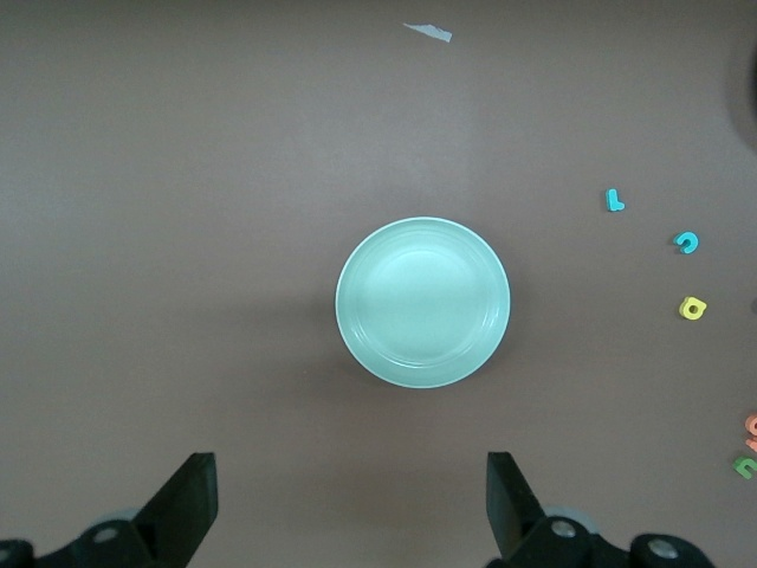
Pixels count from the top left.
| the green plate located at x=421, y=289 L-R distance from jaws | Right by 56 mm |
| the green plate approach depth from the fingertips | 379 mm |
